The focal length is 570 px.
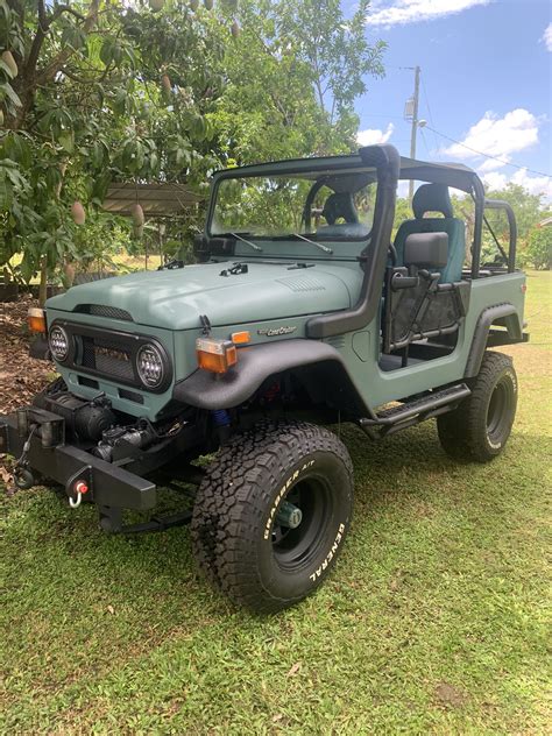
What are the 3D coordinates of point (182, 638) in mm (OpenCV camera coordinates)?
(-407, 1176, 2463)

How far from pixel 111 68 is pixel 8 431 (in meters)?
3.11

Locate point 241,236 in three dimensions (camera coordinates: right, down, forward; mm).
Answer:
(-235, -898, 3887)

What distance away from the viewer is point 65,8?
3.83 metres

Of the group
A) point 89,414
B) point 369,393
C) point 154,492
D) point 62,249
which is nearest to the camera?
point 154,492

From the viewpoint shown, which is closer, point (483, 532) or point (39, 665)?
point (39, 665)

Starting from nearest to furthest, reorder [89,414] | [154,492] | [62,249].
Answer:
[154,492], [89,414], [62,249]

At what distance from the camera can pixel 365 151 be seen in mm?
2982

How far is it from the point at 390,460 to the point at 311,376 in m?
1.71

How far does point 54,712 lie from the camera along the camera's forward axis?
6.84 ft

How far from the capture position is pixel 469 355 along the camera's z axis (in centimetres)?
400

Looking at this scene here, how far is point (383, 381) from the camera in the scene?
129 inches

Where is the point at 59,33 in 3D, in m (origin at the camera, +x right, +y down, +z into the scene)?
(-1.86, -2.88, 4.87)

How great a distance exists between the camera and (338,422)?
3287mm

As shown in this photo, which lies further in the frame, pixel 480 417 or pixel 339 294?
pixel 480 417

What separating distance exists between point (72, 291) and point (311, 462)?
1.50 m

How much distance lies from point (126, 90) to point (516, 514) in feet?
13.0

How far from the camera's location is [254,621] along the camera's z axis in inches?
102

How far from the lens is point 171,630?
2516 millimetres

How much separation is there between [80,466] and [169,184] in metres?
4.73

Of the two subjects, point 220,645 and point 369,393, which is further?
point 369,393

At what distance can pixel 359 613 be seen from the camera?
8.73ft

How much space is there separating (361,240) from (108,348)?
5.00 feet
